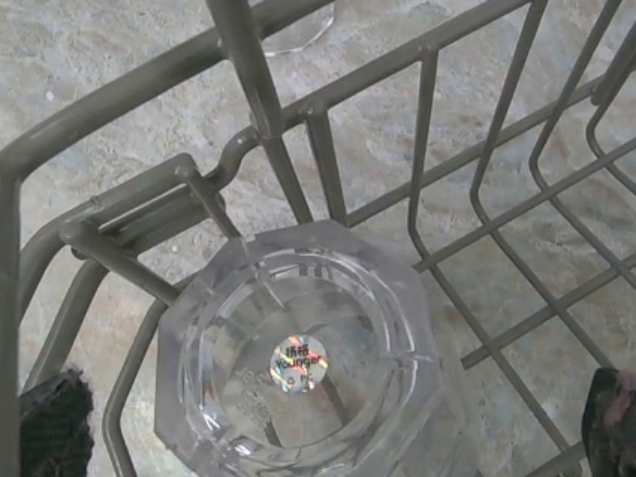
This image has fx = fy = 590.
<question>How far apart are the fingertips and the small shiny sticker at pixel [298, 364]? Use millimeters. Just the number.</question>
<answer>35</answer>
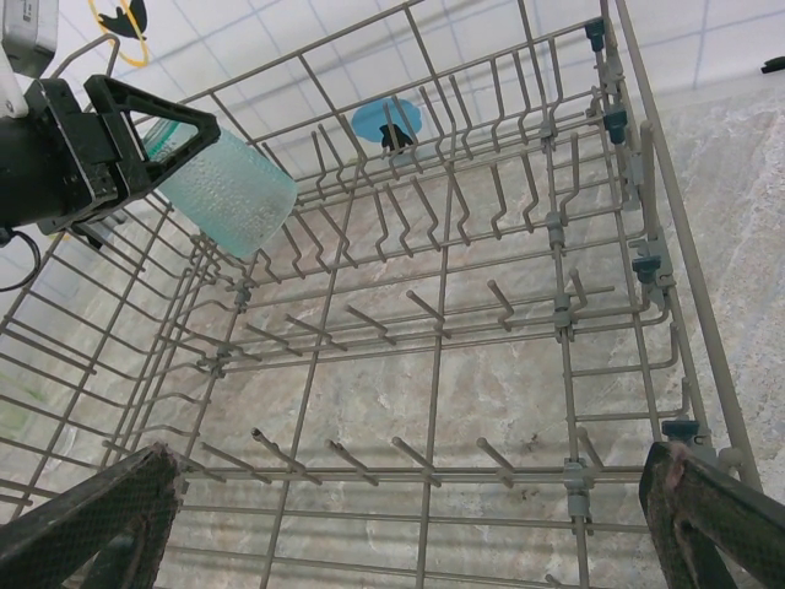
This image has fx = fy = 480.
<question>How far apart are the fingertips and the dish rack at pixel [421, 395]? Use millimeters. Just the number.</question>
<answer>282</answer>
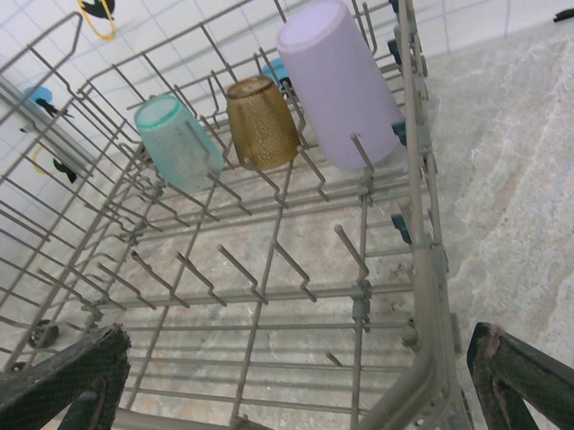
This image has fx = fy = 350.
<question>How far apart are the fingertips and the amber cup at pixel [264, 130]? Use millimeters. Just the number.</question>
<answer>283</answer>
